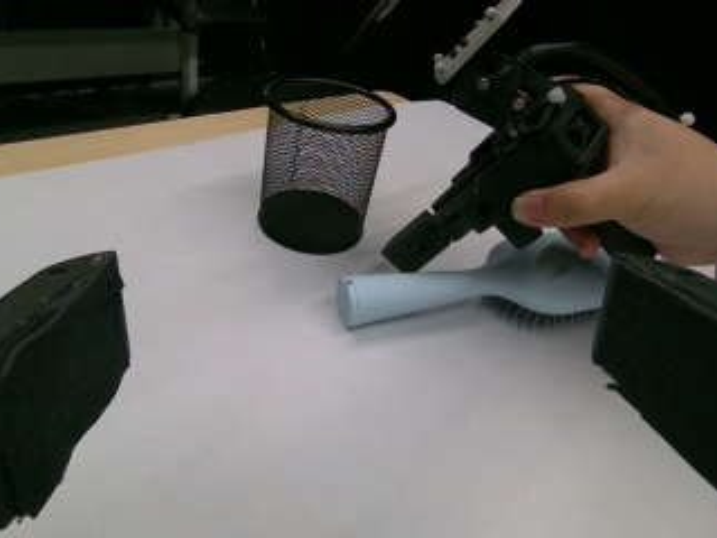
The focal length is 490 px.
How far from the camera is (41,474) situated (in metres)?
0.064

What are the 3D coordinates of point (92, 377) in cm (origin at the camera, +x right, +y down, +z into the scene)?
(-4.3, 1.8, 7.6)

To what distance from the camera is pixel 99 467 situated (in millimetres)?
201

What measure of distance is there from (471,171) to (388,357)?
0.407 feet

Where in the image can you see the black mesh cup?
(326, 162)

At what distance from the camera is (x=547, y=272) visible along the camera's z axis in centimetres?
31.3

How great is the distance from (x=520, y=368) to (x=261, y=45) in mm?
2502

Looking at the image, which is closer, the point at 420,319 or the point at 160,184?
the point at 420,319

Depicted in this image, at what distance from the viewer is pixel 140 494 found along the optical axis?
19.6 centimetres

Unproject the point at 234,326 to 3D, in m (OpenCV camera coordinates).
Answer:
(-0.073, 0.033, 0.281)

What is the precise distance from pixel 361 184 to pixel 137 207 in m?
0.170

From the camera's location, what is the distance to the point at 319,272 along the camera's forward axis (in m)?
0.338

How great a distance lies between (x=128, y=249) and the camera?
315 mm

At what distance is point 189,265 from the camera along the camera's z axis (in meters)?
0.316

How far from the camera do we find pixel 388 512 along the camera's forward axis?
0.214 meters

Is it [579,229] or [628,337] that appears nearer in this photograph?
[628,337]

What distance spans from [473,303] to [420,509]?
160mm

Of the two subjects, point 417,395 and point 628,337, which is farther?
point 417,395
